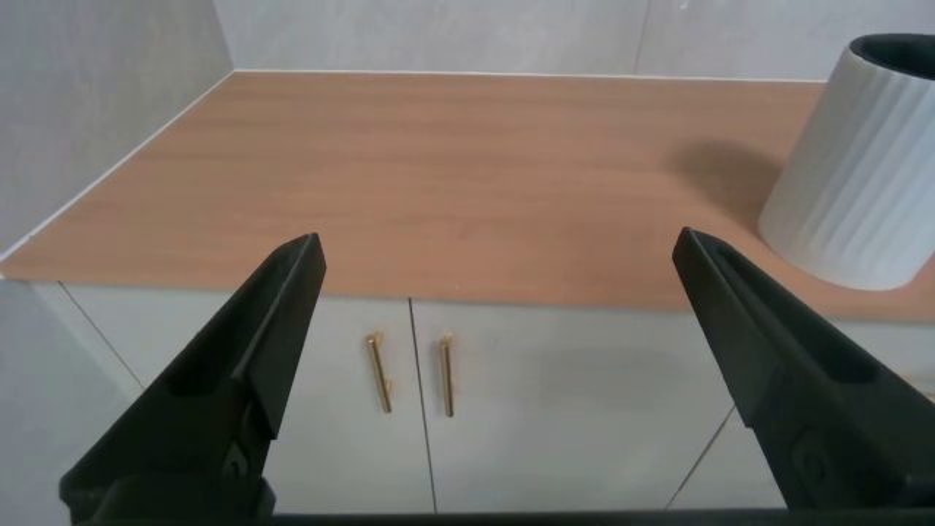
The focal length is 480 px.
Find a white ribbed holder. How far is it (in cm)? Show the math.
Pixel: (849, 211)
Opposite edges: (846, 50), (846, 285)
Span in the image = 285 − 50 = 235 px
True span ≈ 21.8 cm
Distance = focal length × true span / span in the image = 480 × 21.8 / 235 = 44.5 cm
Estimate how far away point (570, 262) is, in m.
0.493
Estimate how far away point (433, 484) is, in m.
0.864
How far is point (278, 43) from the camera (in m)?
0.891
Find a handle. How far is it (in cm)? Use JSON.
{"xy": [374, 338], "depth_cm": 51.6}
